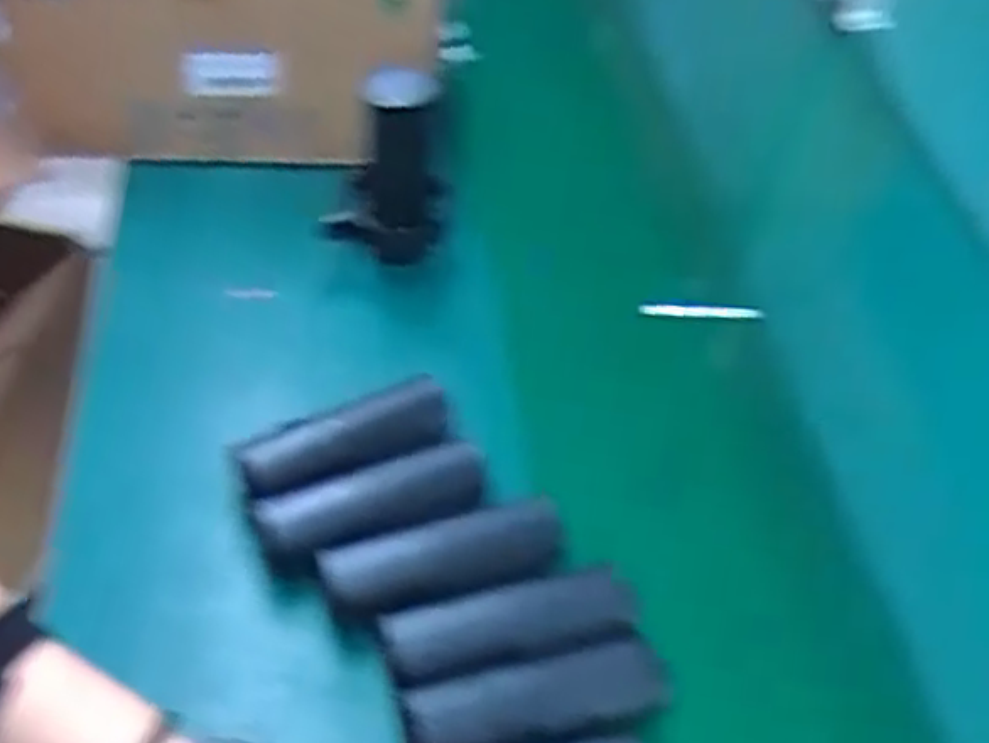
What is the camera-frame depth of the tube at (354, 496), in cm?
74.6
